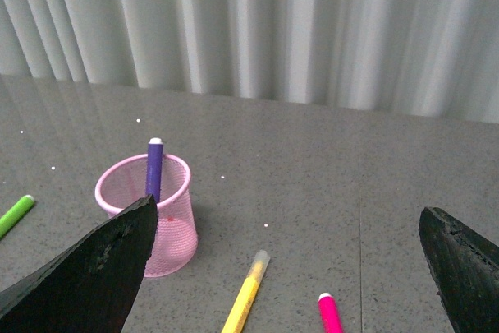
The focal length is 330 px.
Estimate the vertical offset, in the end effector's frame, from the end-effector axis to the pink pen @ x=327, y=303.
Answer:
Down 20.6 cm.
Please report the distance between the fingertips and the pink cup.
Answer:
Roughly 28.4 cm.
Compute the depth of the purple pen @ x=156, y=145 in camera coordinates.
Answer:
Roughly 33.3 cm.
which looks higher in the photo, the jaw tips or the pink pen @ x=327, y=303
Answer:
The jaw tips.
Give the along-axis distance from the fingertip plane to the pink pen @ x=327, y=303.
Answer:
Roughly 10.5 cm.
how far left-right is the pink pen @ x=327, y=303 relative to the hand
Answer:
Right 5.0 cm.
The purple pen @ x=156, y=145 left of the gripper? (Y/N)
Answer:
Y.
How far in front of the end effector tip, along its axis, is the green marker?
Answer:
Roughly 23.5 cm.
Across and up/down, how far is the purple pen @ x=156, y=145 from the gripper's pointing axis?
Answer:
Left 11.7 cm, down 10.2 cm.
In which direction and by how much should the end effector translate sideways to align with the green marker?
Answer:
Left 30.9 cm.
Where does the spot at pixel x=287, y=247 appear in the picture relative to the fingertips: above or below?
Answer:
Below.
